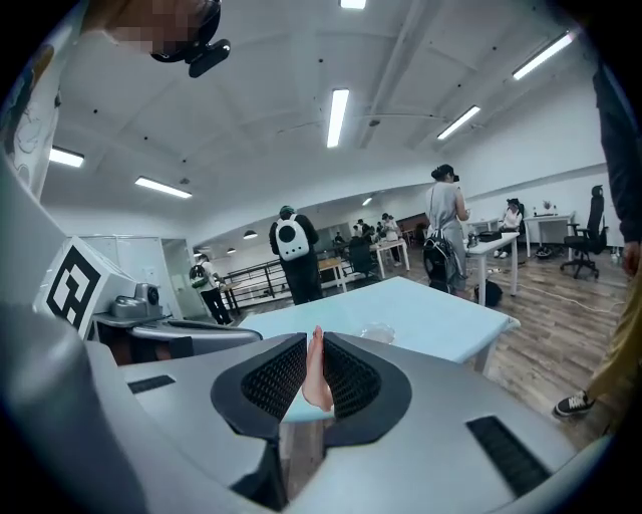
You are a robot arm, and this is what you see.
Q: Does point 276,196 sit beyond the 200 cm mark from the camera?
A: yep
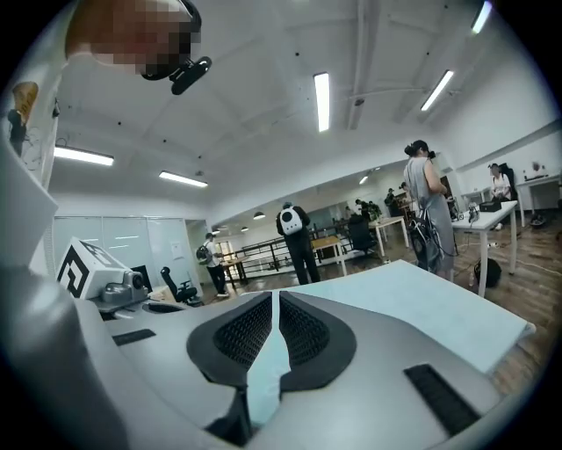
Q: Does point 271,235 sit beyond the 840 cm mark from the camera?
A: nope
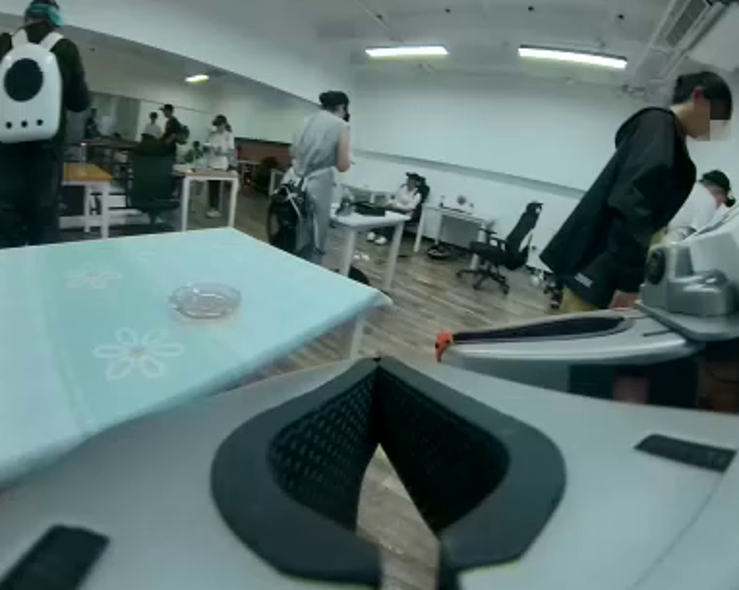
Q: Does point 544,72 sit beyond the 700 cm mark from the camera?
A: nope
